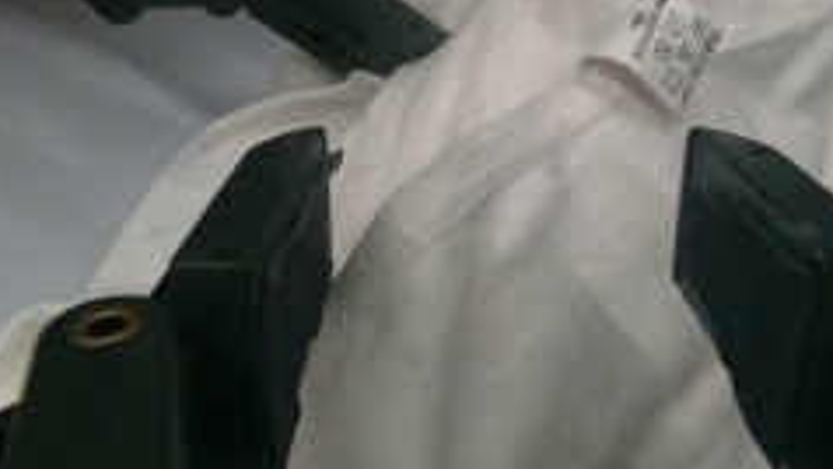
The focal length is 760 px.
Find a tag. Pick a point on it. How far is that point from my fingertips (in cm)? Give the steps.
Where the fingertips would meet: at (503, 181), depth ≈ 11.2 cm
Tag: at (663, 47), depth ≈ 13.3 cm
Forward = object depth - fingertip depth = 13.3 - 11.2 = 2.1 cm
Right of the fingertips ≈ 3.0 cm
Down from the fingertips ≈ -2.2 cm
Distance = √(forward² + right² + down²) = √(2.1² + 3.0² + (-2.2)²) = 4.3 cm
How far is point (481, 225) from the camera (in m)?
0.110
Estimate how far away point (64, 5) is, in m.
0.191
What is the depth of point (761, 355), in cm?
7.7
